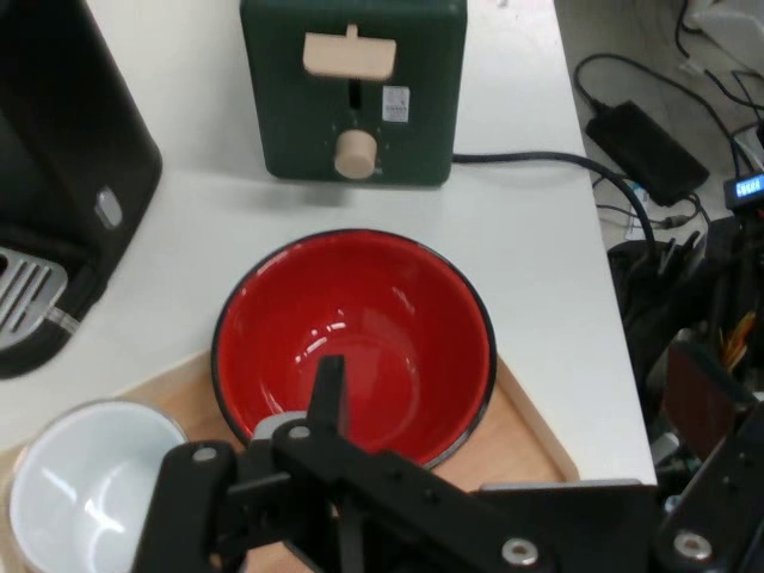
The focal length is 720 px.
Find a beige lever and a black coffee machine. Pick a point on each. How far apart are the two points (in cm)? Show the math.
Beige lever: pixel (349, 56), depth ~ 39.3 cm
Black coffee machine: pixel (80, 161), depth ~ 42.5 cm
Offset across the image ~ 16.6 cm
Depth offset = 42.5 - 39.3 = 3.2 cm
Distance = sqrt(offset across the image**2 + depth offset**2) = sqrt(16.6**2 + 3.2**2) = 16.9 cm
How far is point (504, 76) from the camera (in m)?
0.594
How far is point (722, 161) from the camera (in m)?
1.313
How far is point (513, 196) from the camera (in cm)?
53.3
